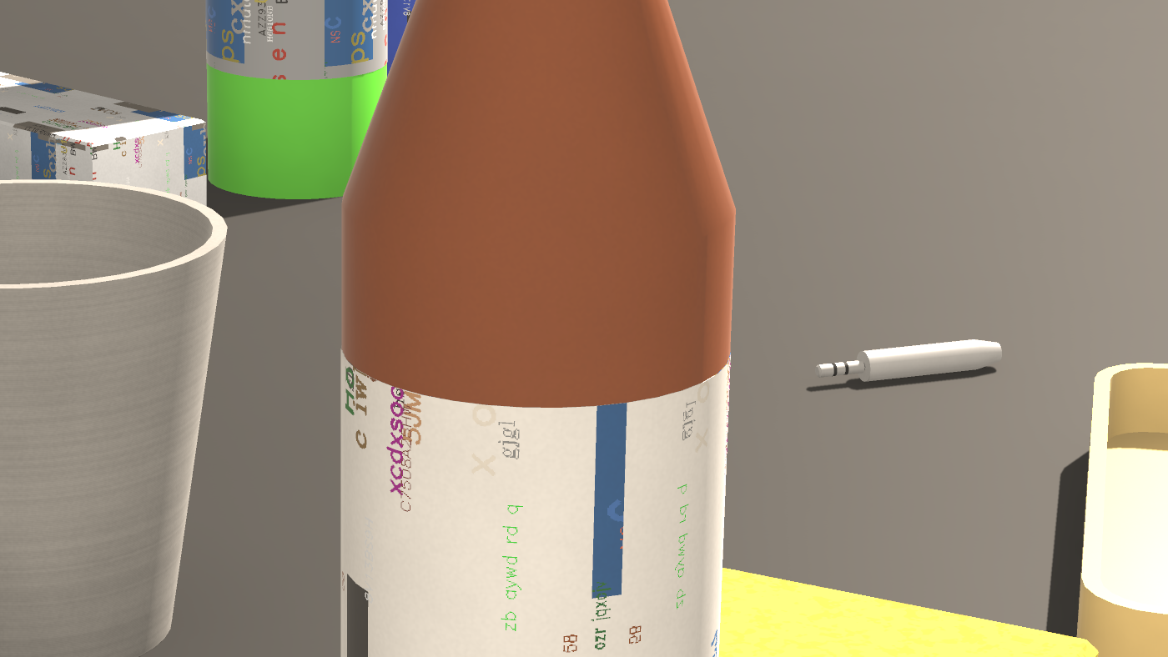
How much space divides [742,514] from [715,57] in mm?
525

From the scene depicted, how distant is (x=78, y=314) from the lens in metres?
0.601

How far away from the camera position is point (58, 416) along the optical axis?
23.97 inches

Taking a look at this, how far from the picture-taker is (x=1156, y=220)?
100.9 centimetres

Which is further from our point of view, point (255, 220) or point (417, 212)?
point (255, 220)

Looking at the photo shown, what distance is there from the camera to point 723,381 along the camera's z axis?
0.468 meters

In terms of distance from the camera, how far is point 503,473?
45.0 centimetres

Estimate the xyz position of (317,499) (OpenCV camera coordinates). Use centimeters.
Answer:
(-6.4, 4.1, 73.9)

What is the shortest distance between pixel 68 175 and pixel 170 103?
20.7 centimetres

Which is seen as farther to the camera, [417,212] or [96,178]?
[96,178]

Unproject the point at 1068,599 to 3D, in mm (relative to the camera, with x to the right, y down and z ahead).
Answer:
(108, 61, 689)

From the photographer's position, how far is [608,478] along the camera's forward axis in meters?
0.453

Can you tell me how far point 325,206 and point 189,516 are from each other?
11.35 inches

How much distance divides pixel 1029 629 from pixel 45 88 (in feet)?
1.657

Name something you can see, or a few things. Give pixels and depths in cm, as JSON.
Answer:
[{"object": "plug", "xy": [916, 360], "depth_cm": 83.8}]

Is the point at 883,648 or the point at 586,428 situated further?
the point at 883,648

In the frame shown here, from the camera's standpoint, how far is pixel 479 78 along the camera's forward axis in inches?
17.45

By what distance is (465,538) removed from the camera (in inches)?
17.90
